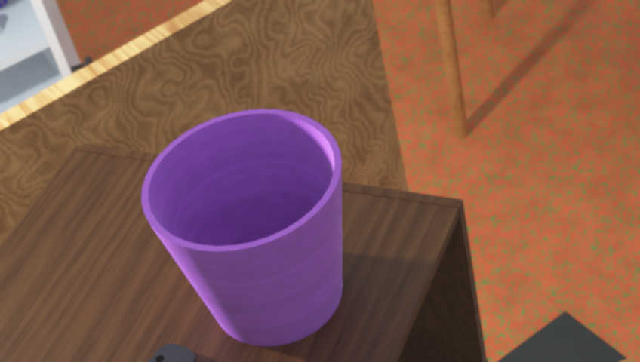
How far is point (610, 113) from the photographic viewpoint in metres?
2.337

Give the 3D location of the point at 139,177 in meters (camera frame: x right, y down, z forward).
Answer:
(-0.097, -0.002, 0.653)

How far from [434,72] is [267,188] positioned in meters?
1.986

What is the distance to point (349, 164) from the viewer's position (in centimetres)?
127.8

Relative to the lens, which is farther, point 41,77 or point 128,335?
point 41,77

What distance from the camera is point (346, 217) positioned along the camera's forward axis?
0.601 m

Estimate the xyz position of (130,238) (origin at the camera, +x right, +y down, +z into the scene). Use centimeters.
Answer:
(-9.6, 2.9, 61.9)

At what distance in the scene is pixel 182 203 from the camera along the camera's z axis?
0.551 m

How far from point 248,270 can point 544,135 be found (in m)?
1.887

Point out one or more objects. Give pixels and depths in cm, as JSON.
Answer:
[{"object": "cup", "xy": [250, 201], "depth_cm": 57.5}]

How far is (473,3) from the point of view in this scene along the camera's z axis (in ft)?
8.781

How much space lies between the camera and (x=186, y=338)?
0.563m

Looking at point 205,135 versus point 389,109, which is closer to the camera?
point 205,135

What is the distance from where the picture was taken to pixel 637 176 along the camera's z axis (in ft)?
7.223

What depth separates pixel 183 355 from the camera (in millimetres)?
552

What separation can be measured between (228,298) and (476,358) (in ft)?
0.666

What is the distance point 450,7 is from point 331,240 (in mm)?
1688

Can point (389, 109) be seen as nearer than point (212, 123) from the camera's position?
No
